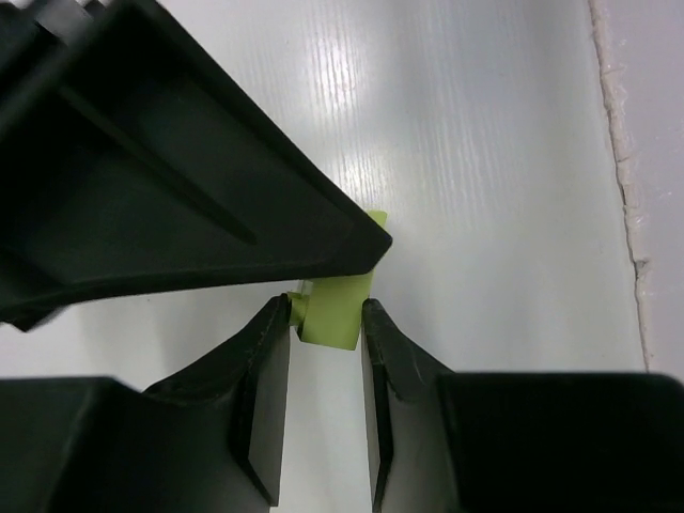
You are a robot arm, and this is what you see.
Quick one: the spot at pixel (235,494) or the spot at pixel (624,72), which is farther out from the camera?
the spot at pixel (624,72)

Quick one: the spot at pixel (89,159) or the spot at pixel (254,65), which is farther out from the camera?
the spot at pixel (254,65)

Compute the norm of the vector from the spot at pixel (126,332) to the spot at pixel (624,72). Give it in metres.
0.384 meters

Depth to the spot at pixel (126,332), please. Give it in metres.
0.314 meters

Work out how far the spot at pixel (454,323) is from the camera's viewpoint. Give it in metres.
0.279 meters

